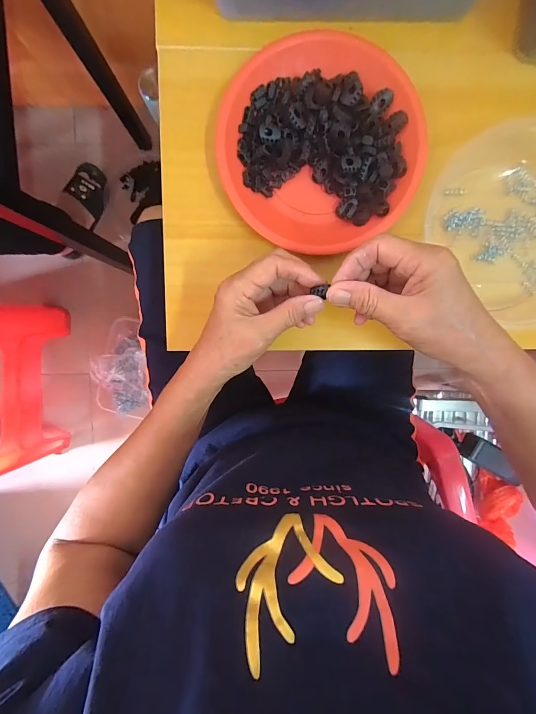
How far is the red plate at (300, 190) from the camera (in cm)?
31.4
